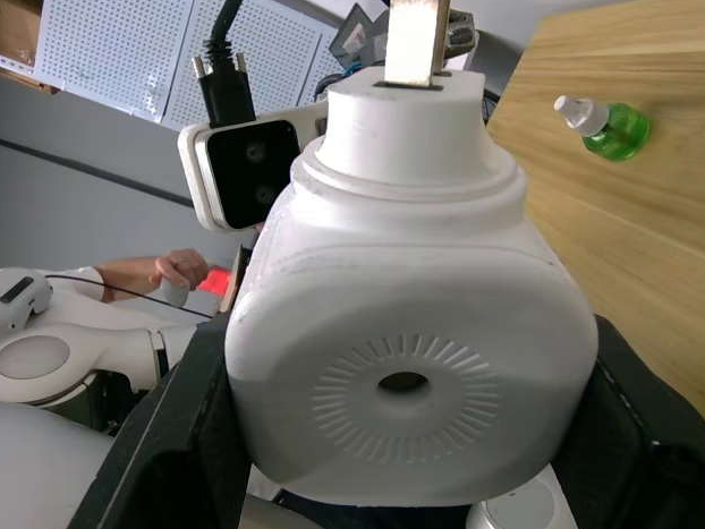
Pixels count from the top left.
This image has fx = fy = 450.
Report the depth value at point (266, 281). -> About 2.4 inches
What distance separates the spare green bottle at (603, 126) from the camera? -> About 14.5 inches
distance the spare green bottle at (603, 126) and point (611, 179) -> About 2.0 inches
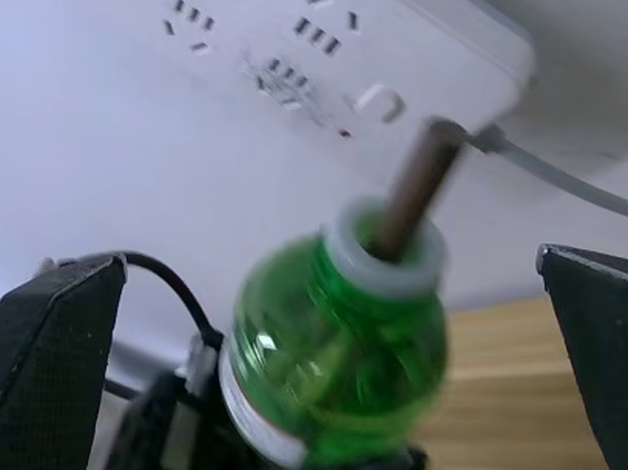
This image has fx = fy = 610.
Report the depth value at point (266, 364). -> About 4.5 inches
What distance separates point (375, 122) from the camera? -> About 9.5 inches
distance point (375, 122) and point (113, 136) -> About 8.9 inches
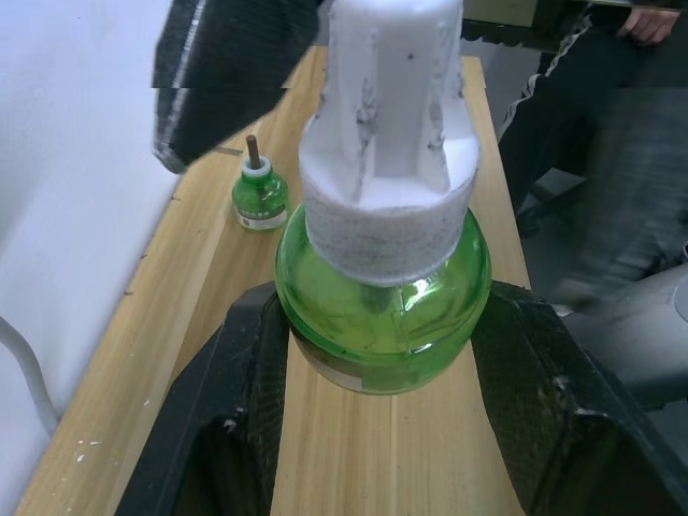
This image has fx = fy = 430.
Report the depth value at the green bottle at (382, 296). -> About 2.7 inches
What distance separates point (79, 177) from the camera? -> About 9.6 inches
distance point (55, 399) and the green bottle at (382, 296) -> About 9.8 inches
